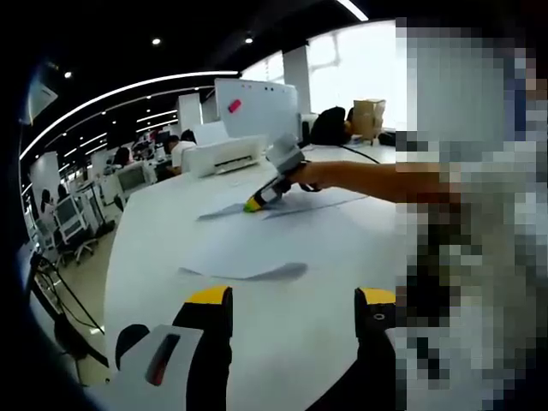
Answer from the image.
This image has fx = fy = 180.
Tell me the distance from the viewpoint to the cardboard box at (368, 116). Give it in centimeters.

145.1

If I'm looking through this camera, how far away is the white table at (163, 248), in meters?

0.300

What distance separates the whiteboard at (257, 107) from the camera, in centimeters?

127.6

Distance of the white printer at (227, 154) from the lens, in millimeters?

869

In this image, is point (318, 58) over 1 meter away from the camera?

yes

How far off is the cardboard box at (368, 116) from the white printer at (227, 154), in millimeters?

1360

